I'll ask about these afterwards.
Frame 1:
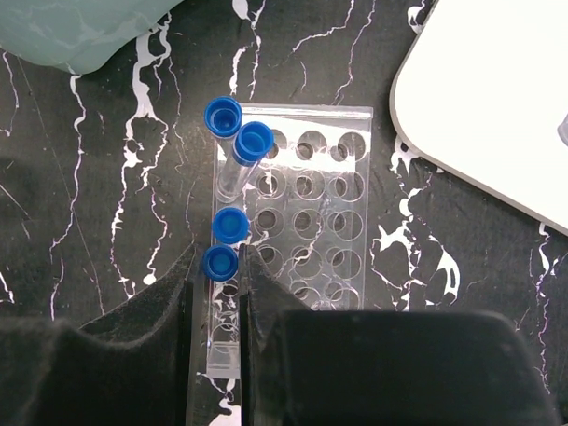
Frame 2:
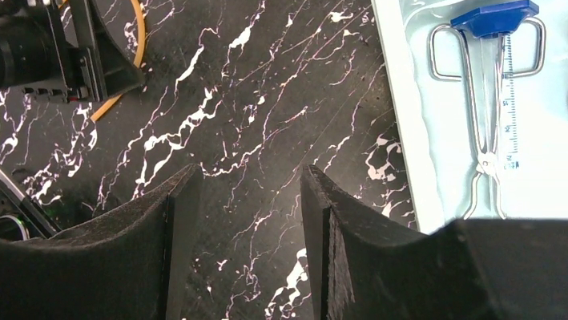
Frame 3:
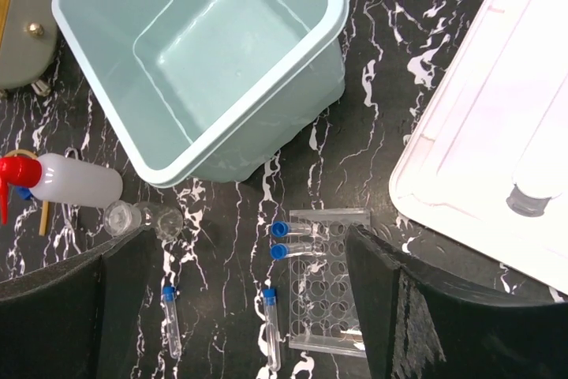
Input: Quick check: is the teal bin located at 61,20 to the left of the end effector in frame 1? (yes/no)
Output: yes
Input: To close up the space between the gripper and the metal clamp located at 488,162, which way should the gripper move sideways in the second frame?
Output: right
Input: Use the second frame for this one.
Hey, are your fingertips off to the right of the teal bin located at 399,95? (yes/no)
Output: no
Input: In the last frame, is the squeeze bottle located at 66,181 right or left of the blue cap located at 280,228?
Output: left
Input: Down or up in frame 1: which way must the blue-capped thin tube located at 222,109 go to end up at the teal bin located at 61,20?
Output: up
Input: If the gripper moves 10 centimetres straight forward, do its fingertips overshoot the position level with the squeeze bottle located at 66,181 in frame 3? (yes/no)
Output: no
